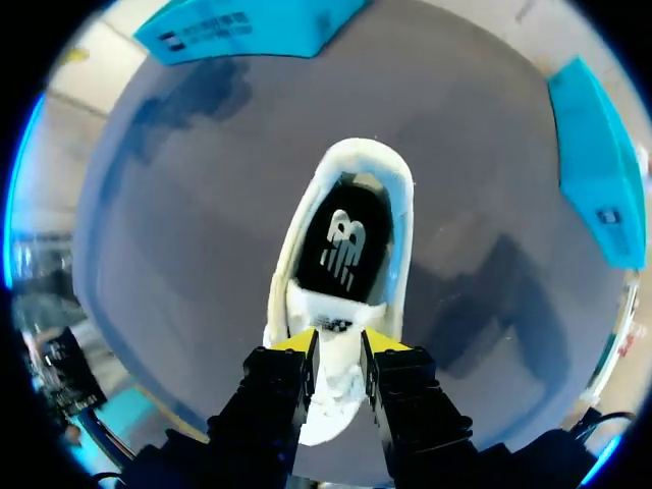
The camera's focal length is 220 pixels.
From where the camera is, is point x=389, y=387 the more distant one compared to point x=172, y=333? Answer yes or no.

no

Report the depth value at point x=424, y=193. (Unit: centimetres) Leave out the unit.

20.0

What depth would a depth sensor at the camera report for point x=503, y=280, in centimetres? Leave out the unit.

20.3

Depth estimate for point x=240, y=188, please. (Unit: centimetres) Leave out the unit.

20.5

